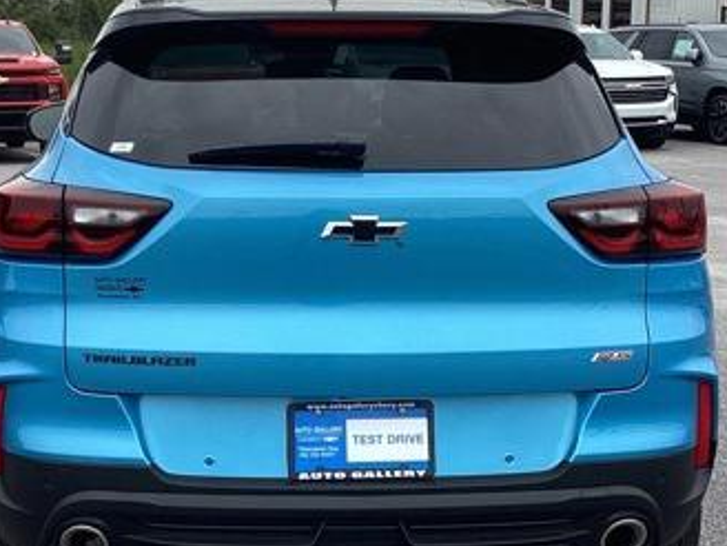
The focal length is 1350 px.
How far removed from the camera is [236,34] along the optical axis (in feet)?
11.0

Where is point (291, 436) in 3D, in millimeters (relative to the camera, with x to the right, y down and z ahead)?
(-166, 375, 3092)

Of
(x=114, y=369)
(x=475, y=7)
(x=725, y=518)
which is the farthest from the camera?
(x=725, y=518)

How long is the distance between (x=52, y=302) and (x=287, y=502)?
71cm

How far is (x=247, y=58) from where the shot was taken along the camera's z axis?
11.0 feet

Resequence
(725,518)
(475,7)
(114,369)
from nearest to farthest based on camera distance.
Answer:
(114,369) < (475,7) < (725,518)

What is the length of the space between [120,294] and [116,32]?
0.75 metres

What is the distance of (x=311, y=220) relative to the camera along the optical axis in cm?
307

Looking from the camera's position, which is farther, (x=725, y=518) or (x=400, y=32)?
(x=725, y=518)

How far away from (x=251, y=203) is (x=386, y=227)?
31cm

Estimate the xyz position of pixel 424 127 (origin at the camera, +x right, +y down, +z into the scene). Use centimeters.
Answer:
(15, -35, 327)

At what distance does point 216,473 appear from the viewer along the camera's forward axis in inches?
121

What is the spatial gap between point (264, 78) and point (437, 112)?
1.43 feet

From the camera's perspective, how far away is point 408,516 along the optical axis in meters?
3.09

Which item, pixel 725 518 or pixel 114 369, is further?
pixel 725 518

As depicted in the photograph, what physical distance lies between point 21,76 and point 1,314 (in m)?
16.4

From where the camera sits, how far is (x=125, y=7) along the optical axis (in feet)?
11.6

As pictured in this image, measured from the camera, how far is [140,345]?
9.98ft

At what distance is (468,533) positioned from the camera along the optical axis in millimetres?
3141

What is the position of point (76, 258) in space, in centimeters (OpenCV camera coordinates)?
(-66, -3, 309)

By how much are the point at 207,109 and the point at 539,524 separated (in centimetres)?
127

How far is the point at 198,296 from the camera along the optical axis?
10.1ft
